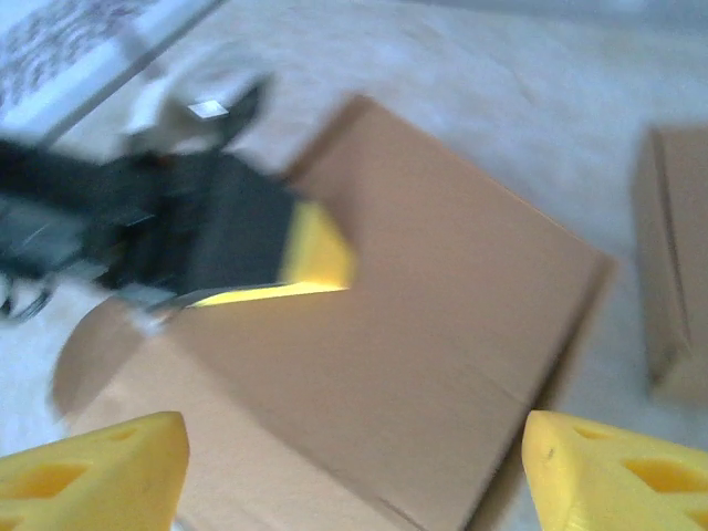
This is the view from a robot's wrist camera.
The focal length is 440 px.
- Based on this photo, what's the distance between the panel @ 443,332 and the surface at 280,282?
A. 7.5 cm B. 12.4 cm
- A.
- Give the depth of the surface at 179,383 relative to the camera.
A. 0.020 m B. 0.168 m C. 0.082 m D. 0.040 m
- B.
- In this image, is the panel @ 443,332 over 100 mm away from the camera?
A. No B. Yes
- B.
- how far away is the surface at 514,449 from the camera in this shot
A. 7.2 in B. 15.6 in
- A.
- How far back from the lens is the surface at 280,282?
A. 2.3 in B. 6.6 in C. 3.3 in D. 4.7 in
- B.
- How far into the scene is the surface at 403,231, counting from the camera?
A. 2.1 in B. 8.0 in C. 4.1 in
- B.
